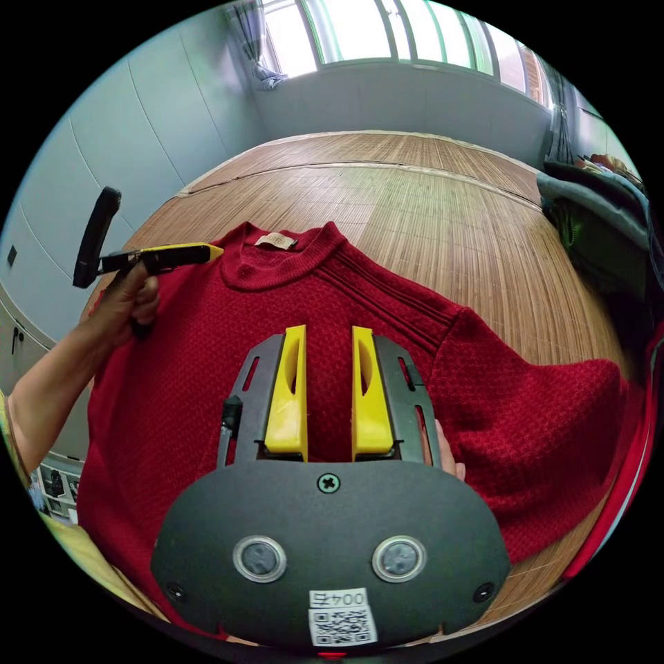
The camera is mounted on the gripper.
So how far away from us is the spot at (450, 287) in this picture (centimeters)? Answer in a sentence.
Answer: The spot at (450, 287) sits 16.8 cm from the camera.
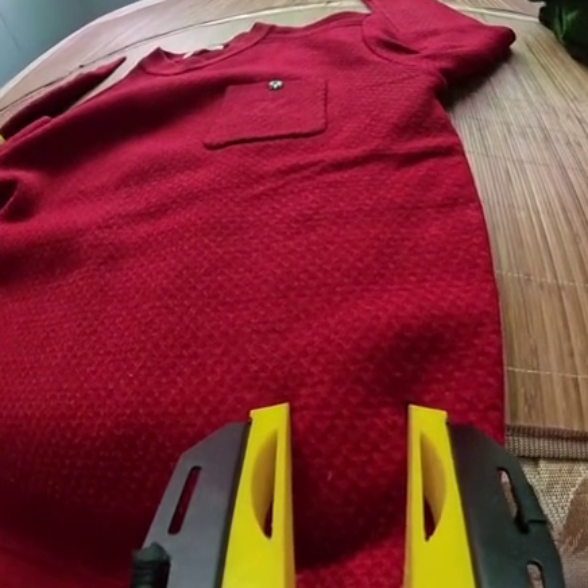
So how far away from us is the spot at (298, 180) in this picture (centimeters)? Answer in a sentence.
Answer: The spot at (298, 180) sits 23.7 cm from the camera.
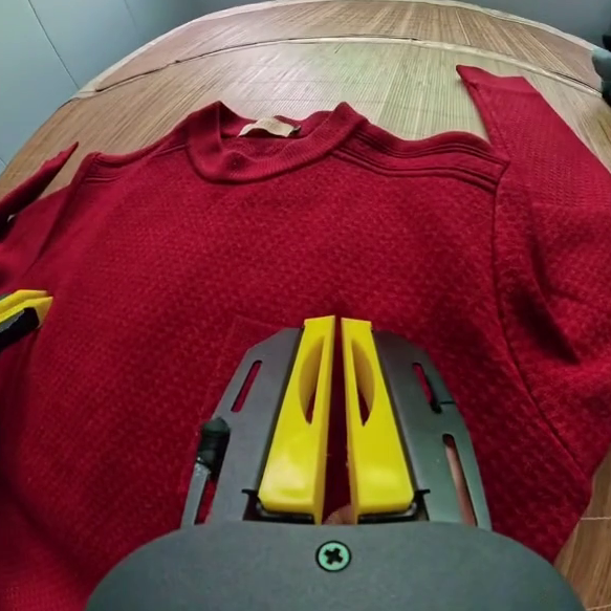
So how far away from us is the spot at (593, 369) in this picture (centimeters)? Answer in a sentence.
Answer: The spot at (593, 369) sits 9.8 cm from the camera.
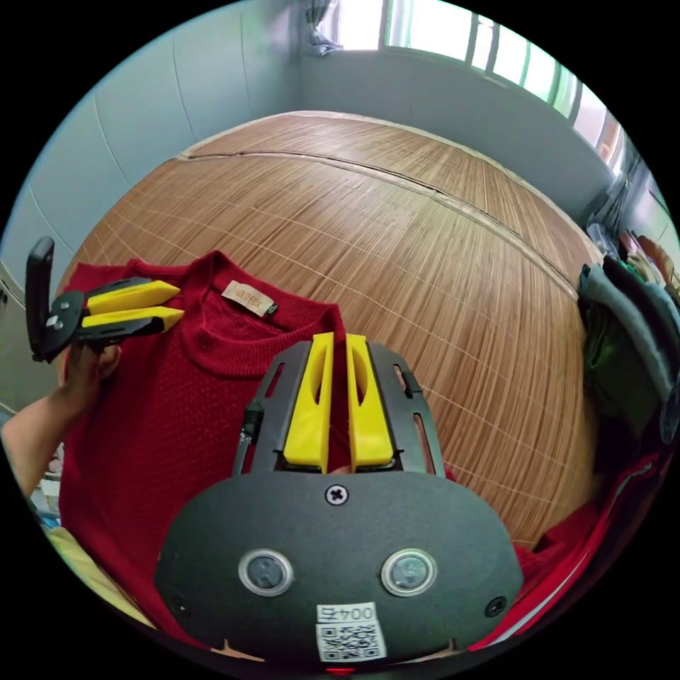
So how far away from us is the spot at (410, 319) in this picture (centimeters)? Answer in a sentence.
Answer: The spot at (410, 319) sits 18.1 cm from the camera.
